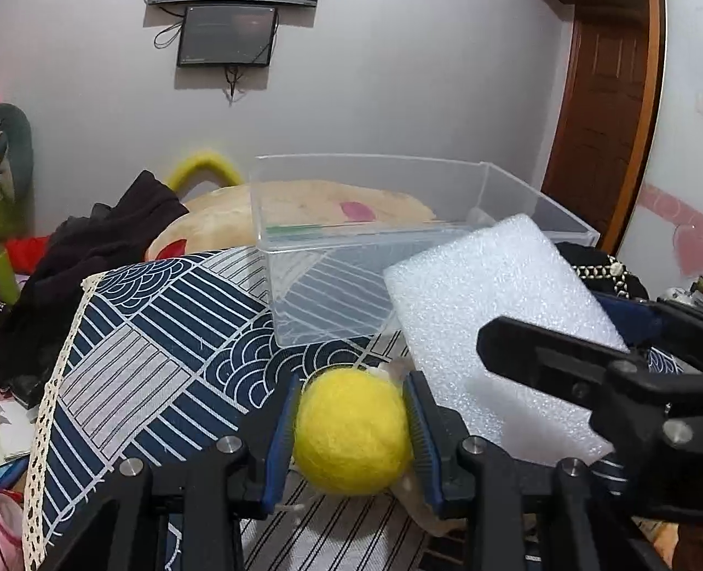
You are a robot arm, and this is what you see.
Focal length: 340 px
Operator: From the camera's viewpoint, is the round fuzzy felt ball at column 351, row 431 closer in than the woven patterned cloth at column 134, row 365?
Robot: yes
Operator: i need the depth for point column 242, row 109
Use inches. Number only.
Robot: 51.1
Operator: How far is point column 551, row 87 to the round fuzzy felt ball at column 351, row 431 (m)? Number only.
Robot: 2.603
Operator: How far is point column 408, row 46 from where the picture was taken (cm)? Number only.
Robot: 137.1
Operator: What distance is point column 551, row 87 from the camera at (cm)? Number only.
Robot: 174.8
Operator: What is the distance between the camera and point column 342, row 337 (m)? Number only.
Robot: 0.204
